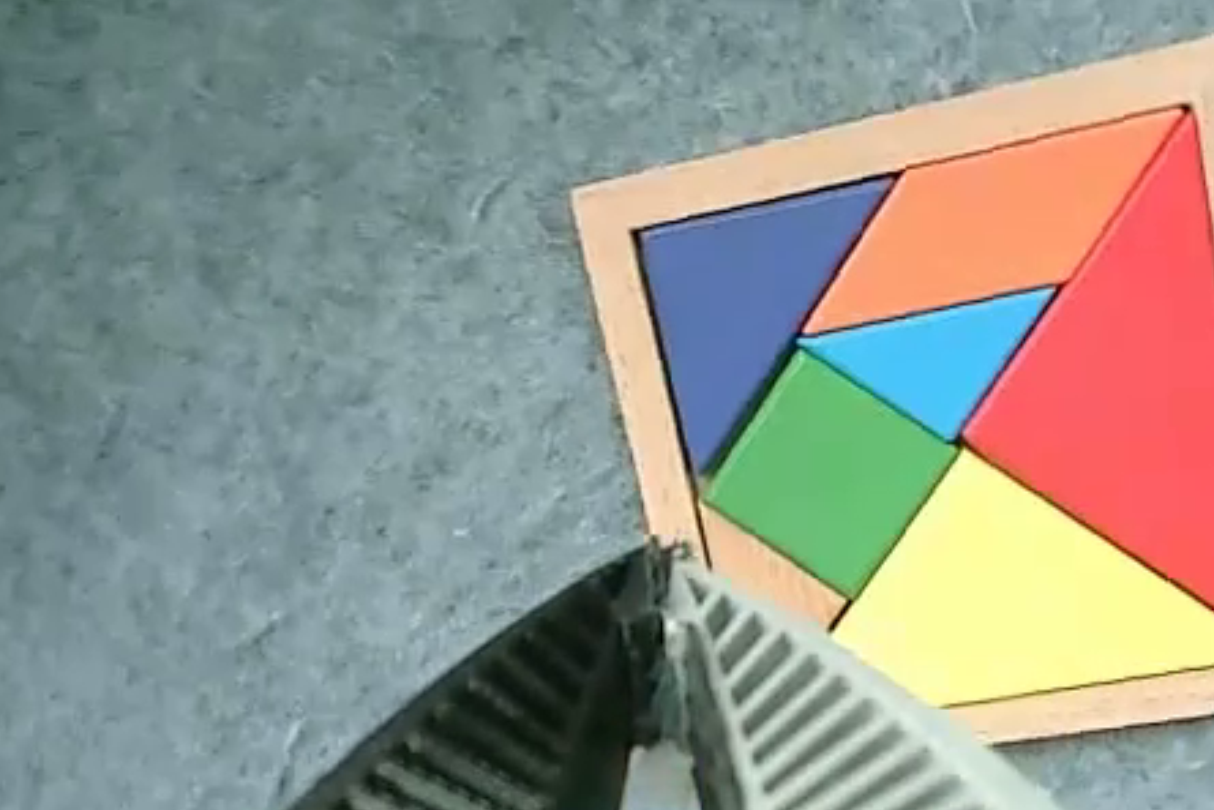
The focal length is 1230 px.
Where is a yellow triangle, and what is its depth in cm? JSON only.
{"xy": [1032, 598], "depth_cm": 23.1}
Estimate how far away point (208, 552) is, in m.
0.261
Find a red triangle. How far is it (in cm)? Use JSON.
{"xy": [1128, 407], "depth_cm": 22.1}
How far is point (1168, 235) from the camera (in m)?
0.214
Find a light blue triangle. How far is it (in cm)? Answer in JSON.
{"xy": [950, 353], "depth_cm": 22.3}
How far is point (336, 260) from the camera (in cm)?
24.5
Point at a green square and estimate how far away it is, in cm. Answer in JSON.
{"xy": [833, 470], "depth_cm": 23.1}
